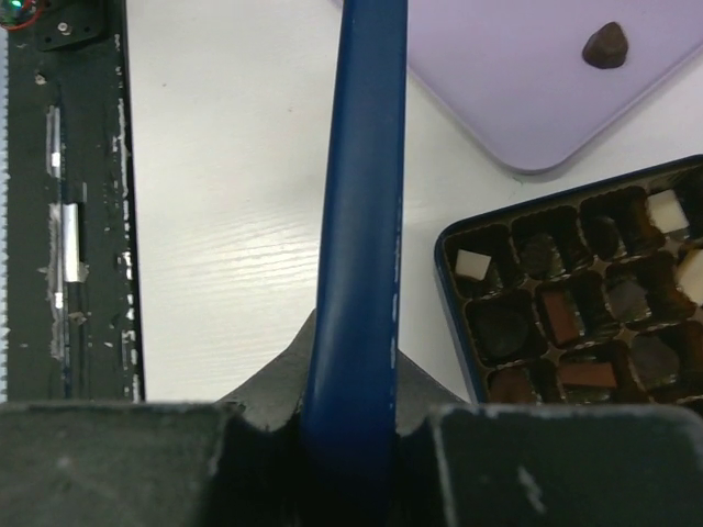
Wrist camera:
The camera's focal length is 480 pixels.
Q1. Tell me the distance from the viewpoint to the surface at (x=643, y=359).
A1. 29.5 centimeters

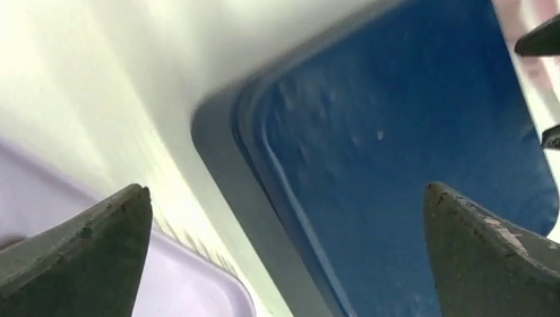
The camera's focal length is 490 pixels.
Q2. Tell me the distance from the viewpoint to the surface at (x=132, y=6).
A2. 24.8 centimeters

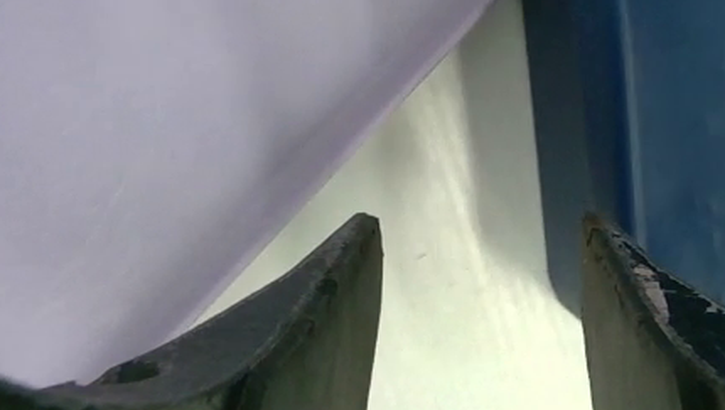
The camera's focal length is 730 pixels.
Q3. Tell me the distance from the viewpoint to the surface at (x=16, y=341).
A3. 20.7 centimeters

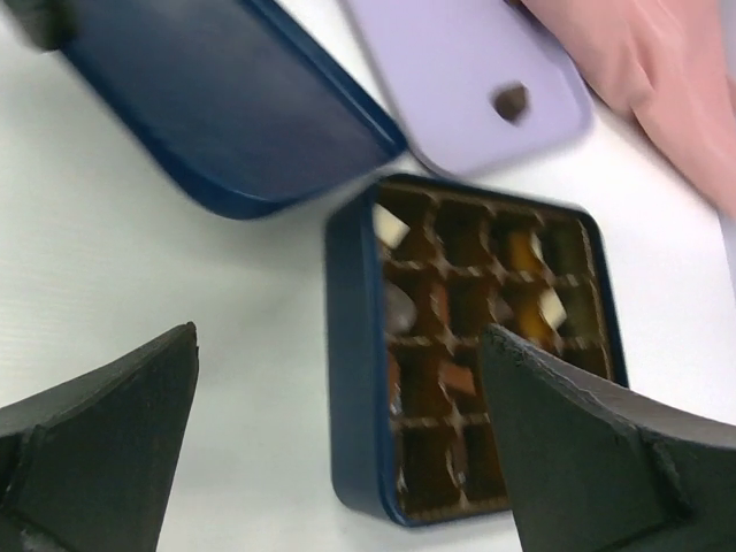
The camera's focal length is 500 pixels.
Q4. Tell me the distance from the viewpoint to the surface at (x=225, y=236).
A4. 27.5 centimeters

